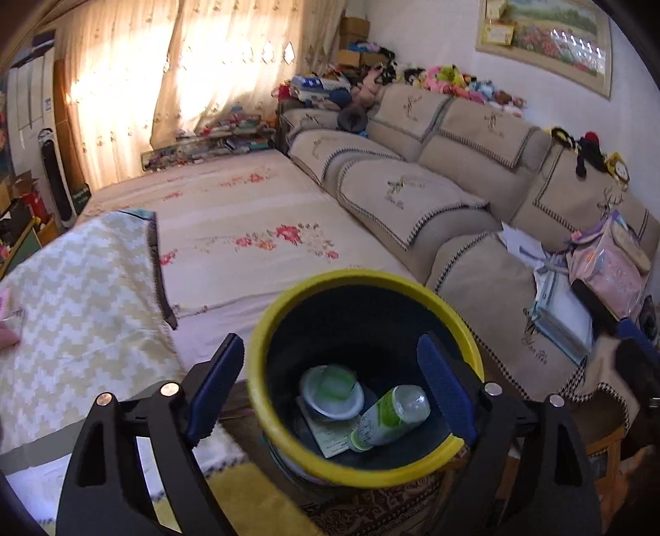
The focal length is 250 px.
1. Roughly how far is the surface at (163, 116) from the surface at (282, 195) in the actual scene, in cm?
Around 170cm
2. distance the surface at (399, 191) and the surface at (405, 269)
[cm]
Around 33cm
3. Please determine how far apart the surface at (341, 171) and the surface at (228, 244) are. [cm]
Around 70cm
4. What's the distance from my viewpoint to the surface at (405, 269), in cm?
Around 104cm
5. For this photo, is the surface at (163, 116) or the surface at (282, 195) closer to the camera?
The surface at (282, 195)
6. Guess how far the surface at (399, 191) is from the lens. [cm]
Around 101cm
7. depth check: the surface at (383, 102) vs the surface at (341, 171), which is farther
The surface at (383, 102)
8. What depth does the camera see the surface at (228, 244) at, in cm?
Around 106cm
